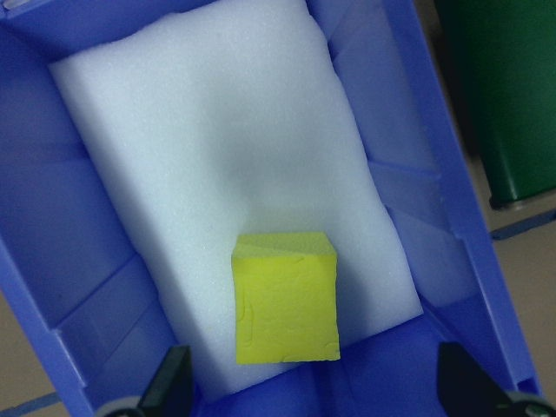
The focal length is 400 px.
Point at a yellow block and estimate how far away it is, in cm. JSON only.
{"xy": [284, 271], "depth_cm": 22.0}
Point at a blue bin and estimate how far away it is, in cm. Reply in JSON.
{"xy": [78, 287], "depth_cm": 20.4}
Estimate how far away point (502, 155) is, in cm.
23.7
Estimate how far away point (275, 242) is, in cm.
24.9
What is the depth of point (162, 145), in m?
0.26
